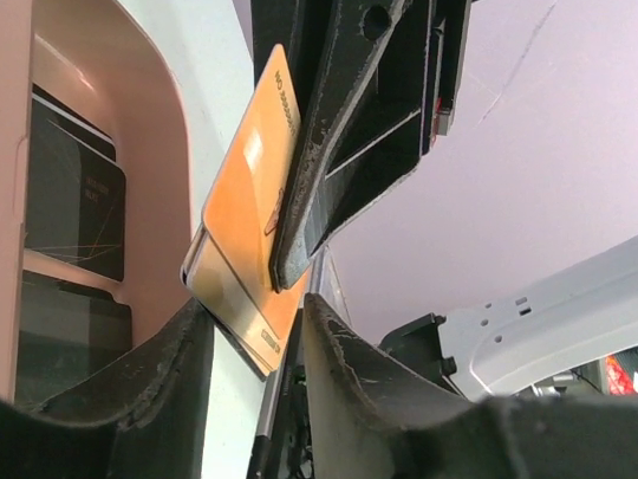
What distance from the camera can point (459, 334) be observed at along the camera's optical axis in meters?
0.41

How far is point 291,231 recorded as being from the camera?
14.7 centimetres

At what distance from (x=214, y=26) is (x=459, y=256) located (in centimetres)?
46.4

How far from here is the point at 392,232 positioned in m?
0.72

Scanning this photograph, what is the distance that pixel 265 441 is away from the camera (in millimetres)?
372

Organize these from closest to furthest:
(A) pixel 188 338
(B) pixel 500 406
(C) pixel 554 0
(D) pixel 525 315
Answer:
(B) pixel 500 406 → (A) pixel 188 338 → (D) pixel 525 315 → (C) pixel 554 0

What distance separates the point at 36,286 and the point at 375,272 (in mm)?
626

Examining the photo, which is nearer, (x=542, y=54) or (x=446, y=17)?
(x=446, y=17)

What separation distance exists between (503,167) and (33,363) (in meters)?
0.61

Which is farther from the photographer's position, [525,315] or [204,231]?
[525,315]

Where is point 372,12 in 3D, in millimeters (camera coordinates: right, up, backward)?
(15, 63, -144)

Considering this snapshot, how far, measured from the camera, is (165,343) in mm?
100

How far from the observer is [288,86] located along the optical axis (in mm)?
137

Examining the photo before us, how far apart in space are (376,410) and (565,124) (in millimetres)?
636

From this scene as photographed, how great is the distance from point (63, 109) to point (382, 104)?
12.9cm

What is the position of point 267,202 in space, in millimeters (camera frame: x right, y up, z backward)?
(-14, 10, -136)

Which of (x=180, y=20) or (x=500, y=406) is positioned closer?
(x=500, y=406)

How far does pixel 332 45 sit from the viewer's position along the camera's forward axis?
0.14 meters

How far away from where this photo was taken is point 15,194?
0.411 feet

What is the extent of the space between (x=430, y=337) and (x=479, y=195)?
1.034 feet

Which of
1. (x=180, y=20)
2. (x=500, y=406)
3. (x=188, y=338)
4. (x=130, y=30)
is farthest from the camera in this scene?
(x=180, y=20)

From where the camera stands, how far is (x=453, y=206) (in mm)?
691

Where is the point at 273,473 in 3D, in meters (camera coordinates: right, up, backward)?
(-0.033, -0.168, -0.361)
